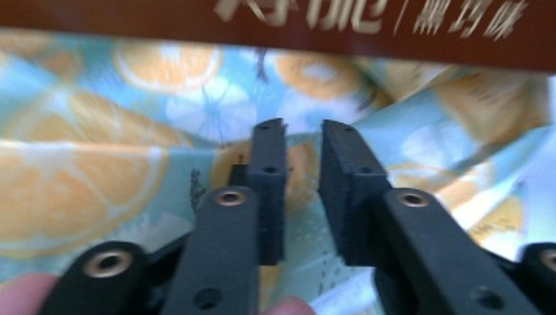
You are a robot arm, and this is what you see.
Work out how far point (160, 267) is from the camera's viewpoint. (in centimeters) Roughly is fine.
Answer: 7 cm
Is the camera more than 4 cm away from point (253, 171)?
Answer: yes
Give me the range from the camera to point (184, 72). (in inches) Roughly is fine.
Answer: 6 in
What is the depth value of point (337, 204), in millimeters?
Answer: 85 mm
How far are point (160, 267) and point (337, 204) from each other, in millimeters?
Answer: 43 mm
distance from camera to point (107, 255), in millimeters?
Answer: 61 mm
